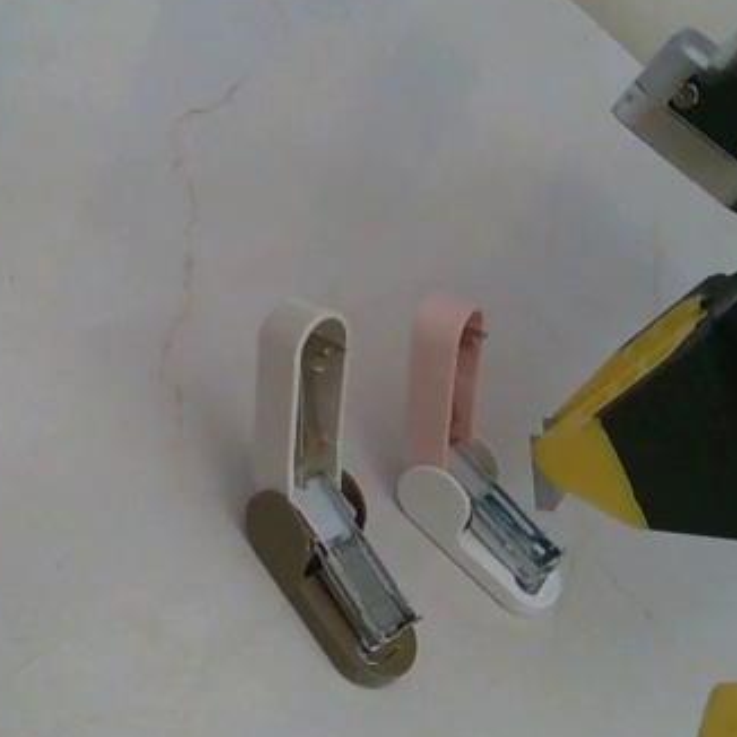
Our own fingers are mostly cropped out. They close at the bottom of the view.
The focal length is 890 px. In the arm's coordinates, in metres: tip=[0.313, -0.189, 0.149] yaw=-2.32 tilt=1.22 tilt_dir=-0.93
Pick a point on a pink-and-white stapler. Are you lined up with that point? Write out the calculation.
Pink-and-white stapler: at (473, 507)
Going straight down, the gripper lands: below the picture
Error right in the picture ≈ 0.115 m
Error up in the picture ≈ 0.134 m
Picture right, in the arm's axes = (cos(yaw), sin(yaw)) = (cos(-2.32), sin(-2.32)) = (-0.681, -0.732)
Picture up, in the arm's axes = (-sin(yaw), cos(yaw)) = (0.732, -0.681)
Move = error right × picture right + error up × picture up = 0.115 × (-0.681, -0.732) + 0.134 × (0.732, -0.681) = (0.020, -0.175) m
New position = tip + move = (0.313, -0.189) + (0.020, -0.175) = (0.333, -0.364) m
Distance to move = √(0.020² + (-0.175)²) = 0.176 m
Lined up (within 0.02 m)? 0.176 ≥ 0.02, so no
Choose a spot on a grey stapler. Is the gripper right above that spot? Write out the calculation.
Grey stapler: at (333, 539)
Going straight down, the gripper lands: below the picture
Error right in the picture ≈ 0.060 m
Error up in the picture ≈ 0.105 m
Picture right, in the arm's axes = (cos(yaw), sin(yaw)) = (cos(-2.32), sin(-2.32)) = (-0.681, -0.732)
Picture up, in the arm's axes = (-sin(yaw), cos(yaw)) = (0.732, -0.681)
Move = error right × picture right + error up × picture up = 0.060 × (-0.681, -0.732) + 0.105 × (0.732, -0.681) = (0.036, -0.115) m
New position = tip + move = (0.313, -0.189) + (0.036, -0.115) = (0.349, -0.304) m
Distance to move = √(0.036² + (-0.115)²) = 0.121 m
Lined up (within 0.02 m)? 0.121 ≥ 0.02, so no
